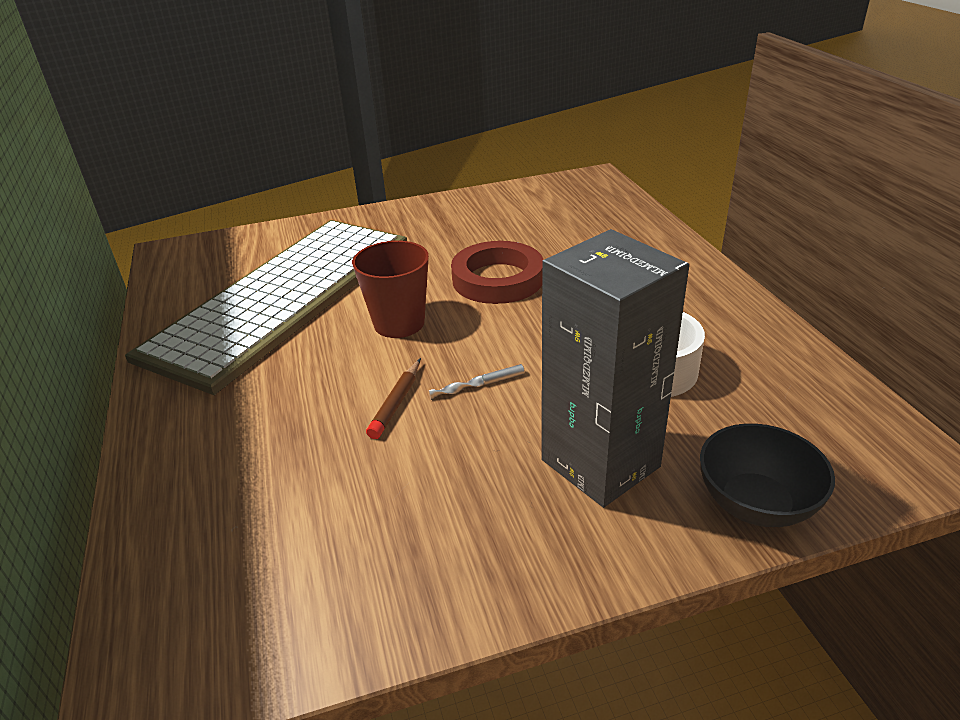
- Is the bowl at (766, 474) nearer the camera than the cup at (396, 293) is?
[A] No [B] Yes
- [B]
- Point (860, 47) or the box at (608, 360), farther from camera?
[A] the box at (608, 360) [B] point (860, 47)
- [B]
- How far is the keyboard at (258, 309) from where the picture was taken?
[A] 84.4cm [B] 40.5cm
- [A]
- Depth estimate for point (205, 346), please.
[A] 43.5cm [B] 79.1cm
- [B]
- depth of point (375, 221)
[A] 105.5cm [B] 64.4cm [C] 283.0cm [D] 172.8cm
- [A]
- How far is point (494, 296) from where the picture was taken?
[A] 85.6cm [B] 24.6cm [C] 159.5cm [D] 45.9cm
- [A]
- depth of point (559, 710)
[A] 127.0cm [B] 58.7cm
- [A]
